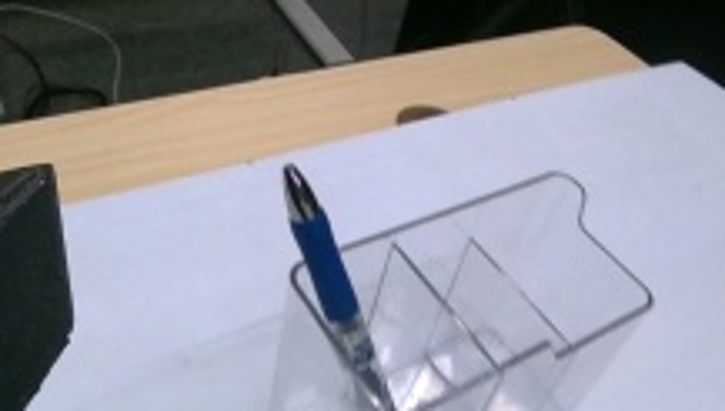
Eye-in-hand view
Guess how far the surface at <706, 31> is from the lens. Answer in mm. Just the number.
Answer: 1267
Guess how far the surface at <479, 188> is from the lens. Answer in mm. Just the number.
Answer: 431
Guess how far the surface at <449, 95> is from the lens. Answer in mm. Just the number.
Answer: 534
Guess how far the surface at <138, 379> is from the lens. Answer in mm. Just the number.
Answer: 303
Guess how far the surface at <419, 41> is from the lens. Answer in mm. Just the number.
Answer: 1561
